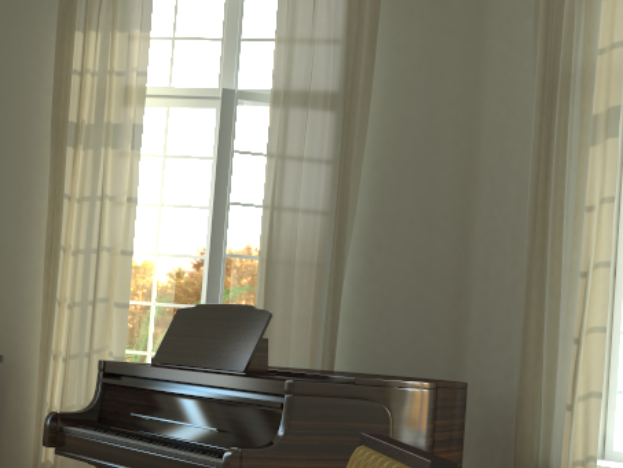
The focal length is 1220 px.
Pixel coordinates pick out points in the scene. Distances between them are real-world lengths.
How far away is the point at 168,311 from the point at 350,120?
1.57 m

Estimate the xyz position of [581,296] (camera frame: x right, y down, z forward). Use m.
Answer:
(1.19, 0.28, 5.55)

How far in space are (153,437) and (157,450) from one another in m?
0.36

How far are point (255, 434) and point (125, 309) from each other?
2.26m

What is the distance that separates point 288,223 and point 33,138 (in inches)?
63.6

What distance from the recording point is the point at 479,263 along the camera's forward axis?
6.44 m

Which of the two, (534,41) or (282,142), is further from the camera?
(282,142)

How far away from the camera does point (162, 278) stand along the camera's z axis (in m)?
7.07

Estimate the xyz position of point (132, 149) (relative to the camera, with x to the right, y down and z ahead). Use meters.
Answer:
(-0.98, -0.46, 6.66)

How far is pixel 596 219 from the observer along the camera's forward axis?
559 centimetres

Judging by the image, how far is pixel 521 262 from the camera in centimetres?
621

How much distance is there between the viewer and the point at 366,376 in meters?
5.10

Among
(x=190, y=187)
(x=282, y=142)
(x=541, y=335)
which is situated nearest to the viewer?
(x=541, y=335)

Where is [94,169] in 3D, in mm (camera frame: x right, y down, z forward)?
(-1199, -354, 6677)

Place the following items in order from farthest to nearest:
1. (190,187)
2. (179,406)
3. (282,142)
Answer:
1. (190,187)
2. (282,142)
3. (179,406)

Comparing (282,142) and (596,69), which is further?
(282,142)

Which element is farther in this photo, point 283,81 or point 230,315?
point 283,81

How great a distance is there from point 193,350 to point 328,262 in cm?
158

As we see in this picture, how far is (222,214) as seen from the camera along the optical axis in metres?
6.74

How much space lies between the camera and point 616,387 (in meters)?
6.03

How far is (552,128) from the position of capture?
5.94 m

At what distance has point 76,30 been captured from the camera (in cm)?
678

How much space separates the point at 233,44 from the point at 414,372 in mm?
2174
